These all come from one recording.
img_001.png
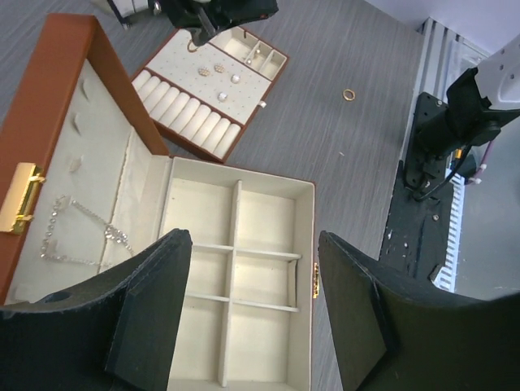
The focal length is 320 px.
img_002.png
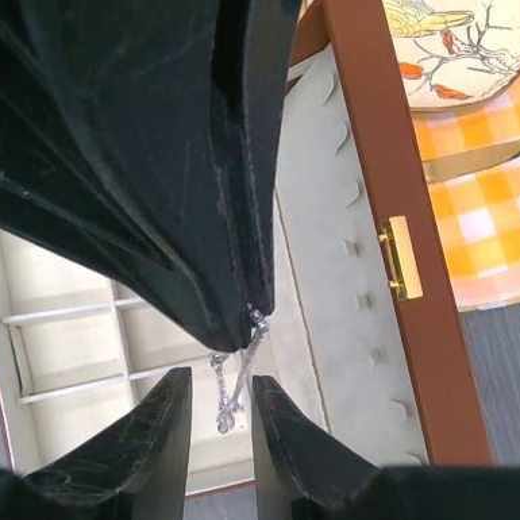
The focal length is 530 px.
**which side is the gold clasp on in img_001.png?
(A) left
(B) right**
A

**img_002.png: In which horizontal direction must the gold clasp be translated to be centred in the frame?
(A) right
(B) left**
B

